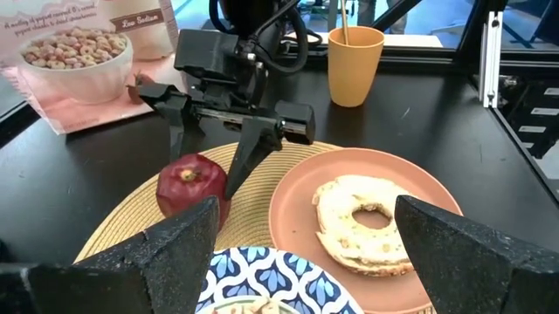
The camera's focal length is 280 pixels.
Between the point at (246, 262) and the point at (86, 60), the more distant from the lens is the point at (86, 60).
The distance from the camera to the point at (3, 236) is 30 cm.
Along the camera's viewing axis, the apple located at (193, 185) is 24 cm out.
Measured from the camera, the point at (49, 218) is 31 cm away.
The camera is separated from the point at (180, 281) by 7 cm.
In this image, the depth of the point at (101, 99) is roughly 41 cm.
